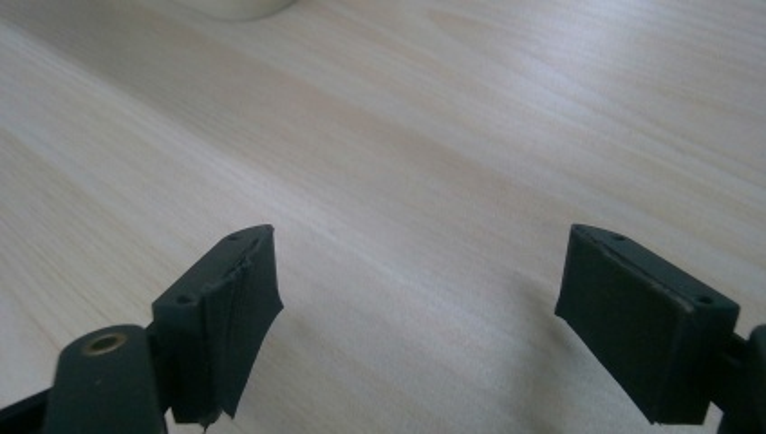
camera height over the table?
11.0 centimetres
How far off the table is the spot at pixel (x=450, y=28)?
0.0 centimetres
